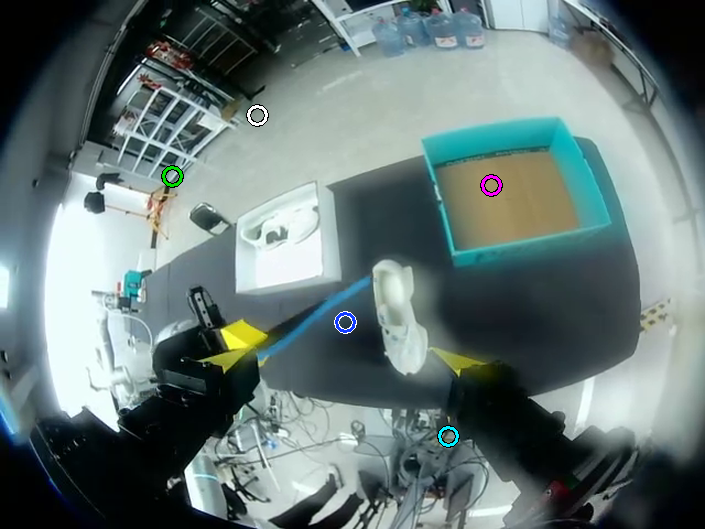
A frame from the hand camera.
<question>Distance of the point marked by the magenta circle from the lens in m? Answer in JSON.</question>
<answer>{"value_m": 0.498}</answer>
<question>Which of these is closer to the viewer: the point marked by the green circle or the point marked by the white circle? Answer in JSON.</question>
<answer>{"value": "point marked by the white circle"}</answer>
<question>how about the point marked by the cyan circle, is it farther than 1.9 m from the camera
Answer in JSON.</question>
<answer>{"value": false}</answer>
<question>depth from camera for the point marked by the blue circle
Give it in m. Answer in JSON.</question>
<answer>{"value_m": 0.660}</answer>
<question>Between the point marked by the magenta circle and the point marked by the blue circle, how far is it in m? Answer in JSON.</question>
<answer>{"value_m": 0.562}</answer>
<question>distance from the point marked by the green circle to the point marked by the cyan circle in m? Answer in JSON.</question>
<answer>{"value_m": 5.660}</answer>
